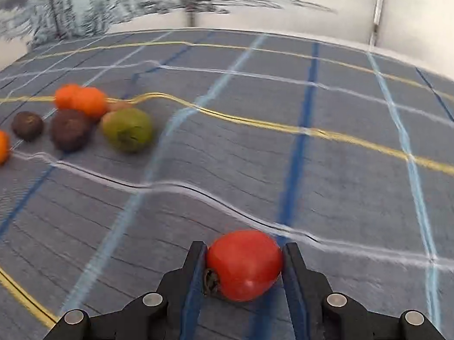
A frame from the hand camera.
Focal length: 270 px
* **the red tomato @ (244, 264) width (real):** 2.9 cm
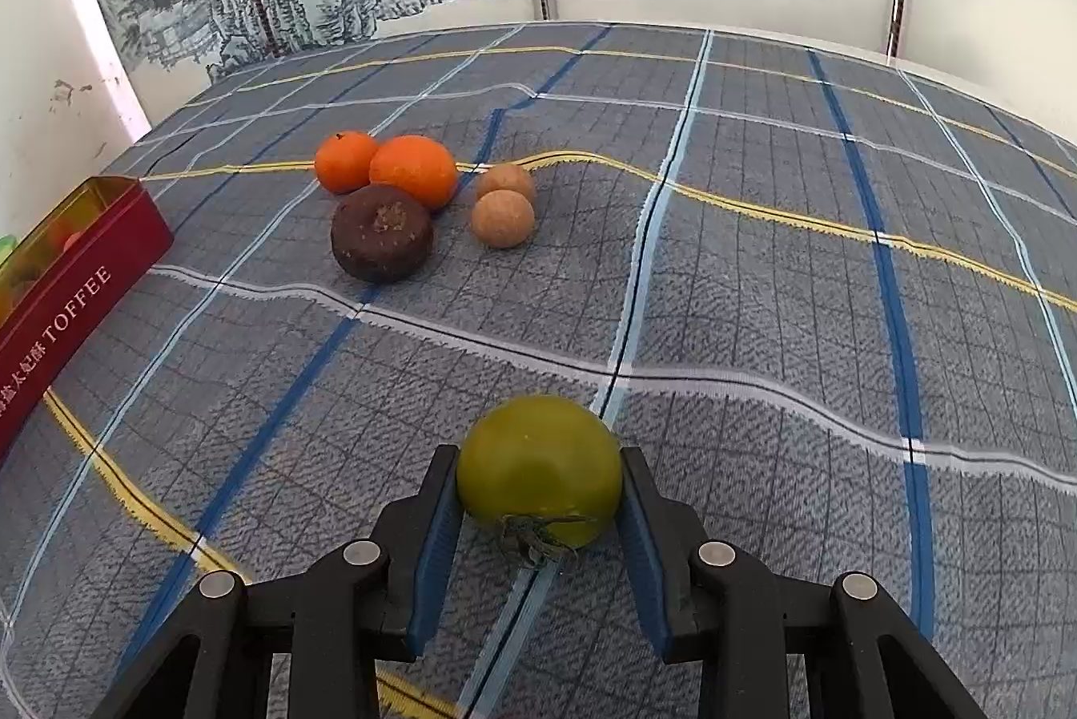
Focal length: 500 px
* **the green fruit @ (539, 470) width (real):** 3.8 cm
